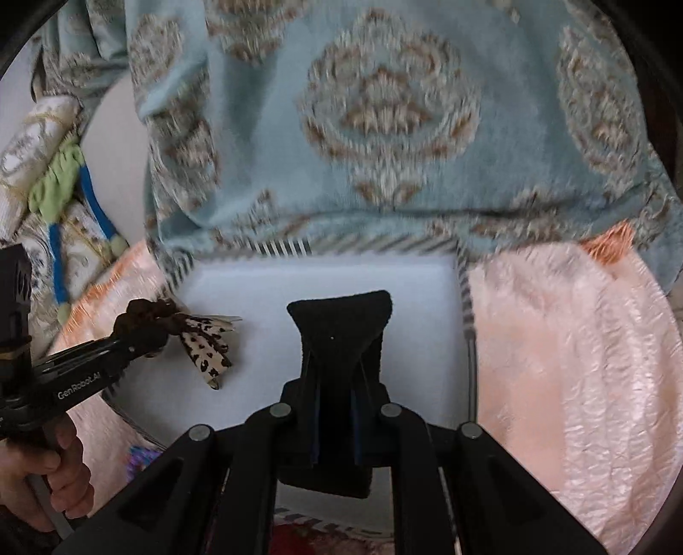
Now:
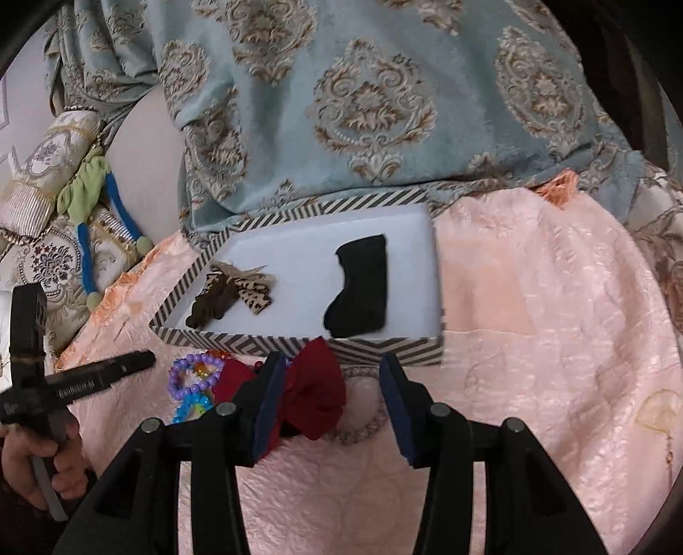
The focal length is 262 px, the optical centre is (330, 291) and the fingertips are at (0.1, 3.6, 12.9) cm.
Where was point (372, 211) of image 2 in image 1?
[378, 257]
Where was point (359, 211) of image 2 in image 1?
[360, 256]
